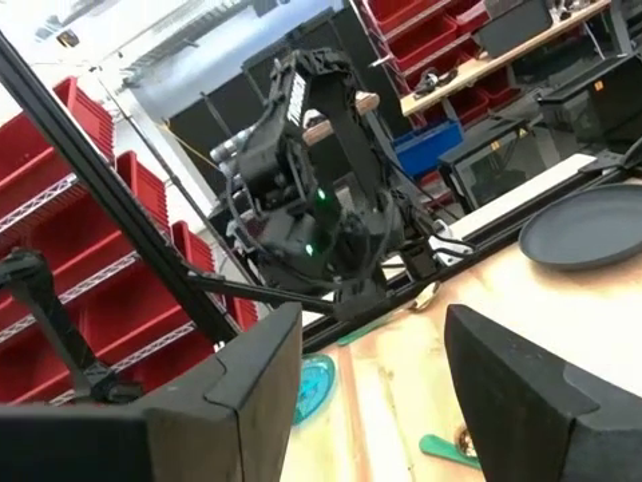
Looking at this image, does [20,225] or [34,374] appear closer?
[20,225]

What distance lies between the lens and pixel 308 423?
2.024 ft

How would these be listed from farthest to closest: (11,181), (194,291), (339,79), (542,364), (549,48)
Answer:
(549,48), (11,181), (194,291), (339,79), (542,364)

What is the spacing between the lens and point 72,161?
64.3 cm

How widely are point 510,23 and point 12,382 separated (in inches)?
130.85

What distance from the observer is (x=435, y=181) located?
282.2 cm

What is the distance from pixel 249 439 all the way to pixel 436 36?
12.842 ft

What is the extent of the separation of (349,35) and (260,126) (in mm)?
3607

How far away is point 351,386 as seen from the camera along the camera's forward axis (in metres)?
0.636

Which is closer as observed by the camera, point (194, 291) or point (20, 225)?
point (194, 291)

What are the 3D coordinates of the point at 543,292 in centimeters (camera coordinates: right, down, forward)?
(30.1, 7.0, 57.3)

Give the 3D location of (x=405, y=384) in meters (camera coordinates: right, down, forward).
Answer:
(0.114, 0.192, 0.571)

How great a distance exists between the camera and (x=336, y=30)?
147.48 inches

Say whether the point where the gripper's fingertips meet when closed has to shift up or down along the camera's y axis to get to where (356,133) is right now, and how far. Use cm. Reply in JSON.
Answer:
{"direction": "up", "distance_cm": 18.3}

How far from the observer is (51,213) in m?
1.613

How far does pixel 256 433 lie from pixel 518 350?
0.157 ft

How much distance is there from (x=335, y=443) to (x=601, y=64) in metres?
2.564

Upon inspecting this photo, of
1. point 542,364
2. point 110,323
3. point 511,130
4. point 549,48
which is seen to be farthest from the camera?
point 549,48

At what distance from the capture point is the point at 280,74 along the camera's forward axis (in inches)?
23.00

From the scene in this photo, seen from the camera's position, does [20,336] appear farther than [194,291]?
Yes

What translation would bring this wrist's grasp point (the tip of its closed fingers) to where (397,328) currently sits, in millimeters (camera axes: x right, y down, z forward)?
(110, 122, 582)

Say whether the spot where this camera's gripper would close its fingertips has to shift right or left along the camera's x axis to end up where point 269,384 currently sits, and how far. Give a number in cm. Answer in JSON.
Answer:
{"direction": "left", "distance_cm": 2.2}

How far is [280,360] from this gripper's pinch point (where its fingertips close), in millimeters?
38

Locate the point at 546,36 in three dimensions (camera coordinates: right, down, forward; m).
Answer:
(1.383, -1.250, 2.594)

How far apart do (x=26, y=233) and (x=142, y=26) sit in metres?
3.322

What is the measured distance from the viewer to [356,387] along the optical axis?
625 mm

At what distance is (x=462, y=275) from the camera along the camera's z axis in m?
0.721
